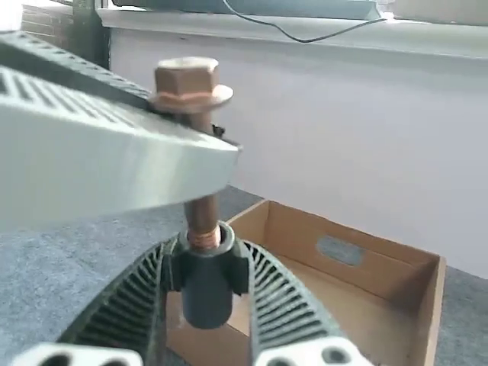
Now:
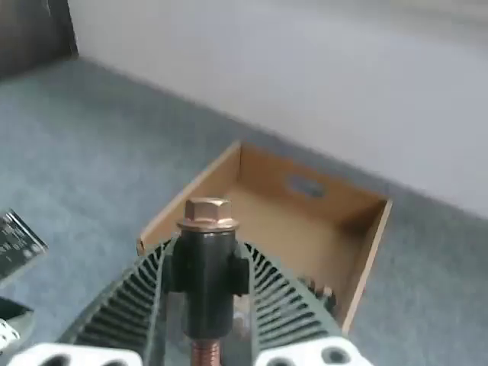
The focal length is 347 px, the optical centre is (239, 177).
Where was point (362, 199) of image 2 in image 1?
[411, 260]
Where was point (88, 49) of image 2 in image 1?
hidden
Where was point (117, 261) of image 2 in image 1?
hidden
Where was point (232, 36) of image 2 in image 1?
[260, 123]
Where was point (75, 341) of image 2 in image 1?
on the gripper
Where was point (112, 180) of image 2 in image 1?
[130, 240]
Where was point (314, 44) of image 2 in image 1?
[340, 122]
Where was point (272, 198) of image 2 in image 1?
[304, 267]
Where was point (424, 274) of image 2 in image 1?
out of view
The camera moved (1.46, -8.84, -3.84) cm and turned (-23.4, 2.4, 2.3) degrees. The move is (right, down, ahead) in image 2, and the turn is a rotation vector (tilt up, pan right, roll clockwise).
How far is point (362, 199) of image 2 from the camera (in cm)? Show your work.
Match in image 1: (411, 260)
Lens distortion: small
Without the rotation = (411, 260) rotated by (23.4, -2.4, -2.3) degrees = (392, 109)
Shift in y = 109 - 199 = -90 px
Pixels from centre = 109 - 177 = -68 px
Depth = (focal length · move down - pixels from centre · move ahead) / shift = (347 · (-8.84) - (-68) · (-3.84)) / (-90) = (-3067.48 - 261.12) / (-90) = -3328.6 / (-90) = 37.0 cm
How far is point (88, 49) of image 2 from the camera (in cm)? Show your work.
Match in image 1: hidden, so can't triangulate
Estimated depth ≈ 67.2 cm
